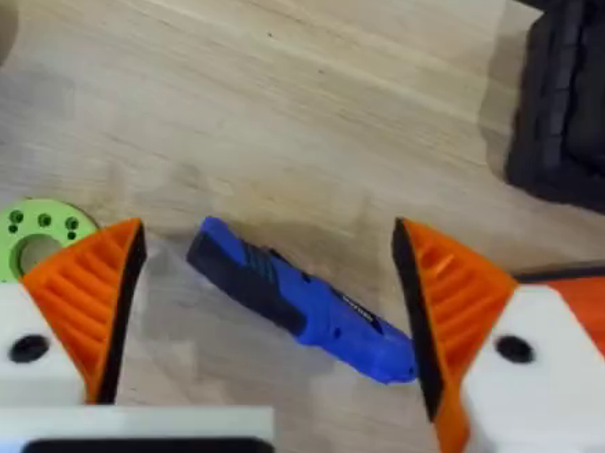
Between the surface at (596, 194) and the surface at (602, 130), the object deeper in the scene is the surface at (596, 194).
Between the surface at (542, 226) and the surface at (178, 170), the object deeper in the scene is the surface at (542, 226).
Between the surface at (91, 143) and the surface at (367, 106), the object deeper in the scene is the surface at (367, 106).
The photo places the surface at (313, 351) at a depth of 0.41 meters.
The Euclidean distance from the surface at (602, 130) to the surface at (178, 170) measures 0.31 meters.
